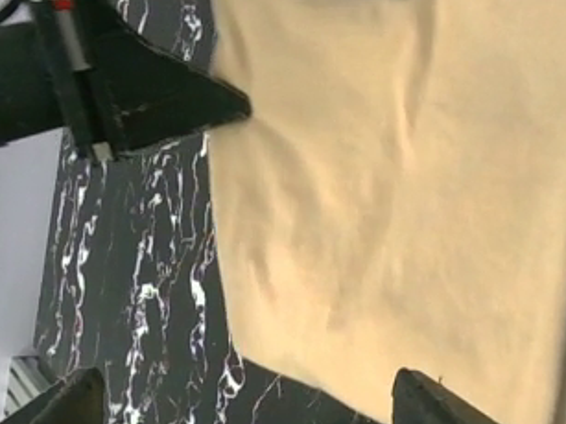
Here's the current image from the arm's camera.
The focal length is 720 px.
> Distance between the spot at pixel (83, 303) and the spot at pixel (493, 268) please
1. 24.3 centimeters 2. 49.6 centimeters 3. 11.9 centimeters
2.
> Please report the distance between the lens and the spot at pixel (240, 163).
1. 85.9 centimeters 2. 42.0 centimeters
2.
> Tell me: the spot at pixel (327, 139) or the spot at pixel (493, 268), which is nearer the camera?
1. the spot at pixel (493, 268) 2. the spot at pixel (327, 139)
1.
